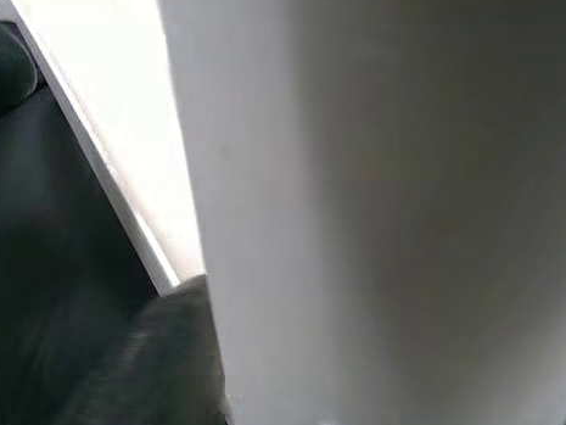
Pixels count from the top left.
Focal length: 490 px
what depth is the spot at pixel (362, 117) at 4.7 cm
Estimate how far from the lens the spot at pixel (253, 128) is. 5.4 cm
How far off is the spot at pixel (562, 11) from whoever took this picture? 4.2 cm
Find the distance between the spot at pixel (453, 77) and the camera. 4.4 cm
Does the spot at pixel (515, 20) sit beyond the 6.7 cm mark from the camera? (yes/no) No
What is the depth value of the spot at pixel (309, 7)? 4.3 cm
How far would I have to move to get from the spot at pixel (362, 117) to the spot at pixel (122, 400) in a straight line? 4.3 cm
